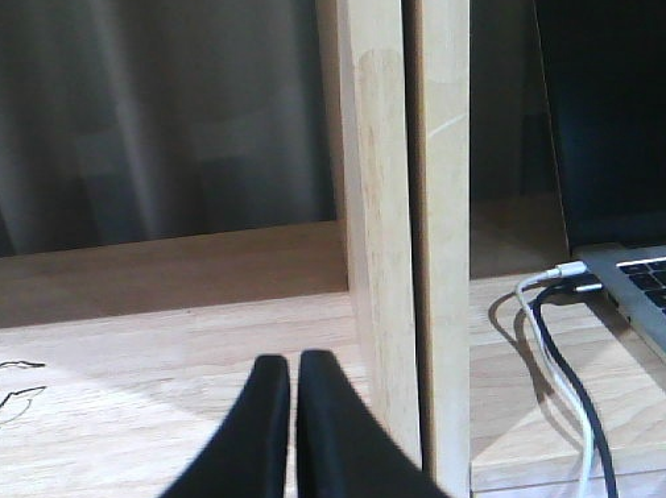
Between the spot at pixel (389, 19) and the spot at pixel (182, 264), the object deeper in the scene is the spot at pixel (182, 264).
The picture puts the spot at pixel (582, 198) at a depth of 47.5 centimeters.
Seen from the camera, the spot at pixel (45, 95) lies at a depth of 58.4 centimeters.
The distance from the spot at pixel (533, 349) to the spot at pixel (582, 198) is 13.4 centimeters.
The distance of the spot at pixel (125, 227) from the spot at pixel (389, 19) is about 48.7 centimeters.
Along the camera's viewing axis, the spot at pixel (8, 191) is 61.0 centimeters out.
